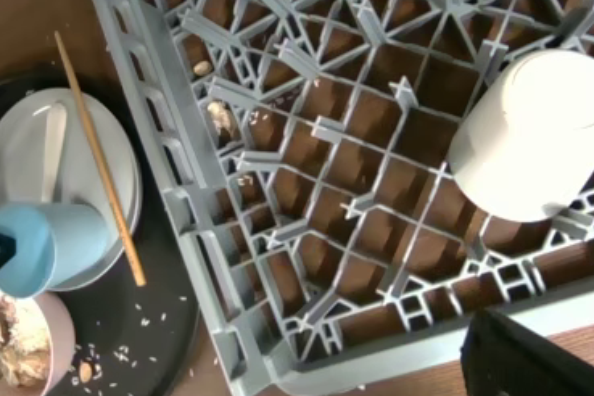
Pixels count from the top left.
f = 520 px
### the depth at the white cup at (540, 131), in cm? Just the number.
25.5

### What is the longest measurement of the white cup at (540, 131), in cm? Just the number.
10.3

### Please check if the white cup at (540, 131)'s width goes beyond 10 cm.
No

